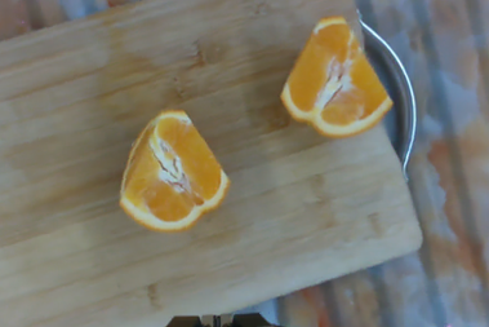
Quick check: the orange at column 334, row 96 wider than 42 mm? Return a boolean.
True

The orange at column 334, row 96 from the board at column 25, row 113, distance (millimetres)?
219 mm

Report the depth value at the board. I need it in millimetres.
418 mm

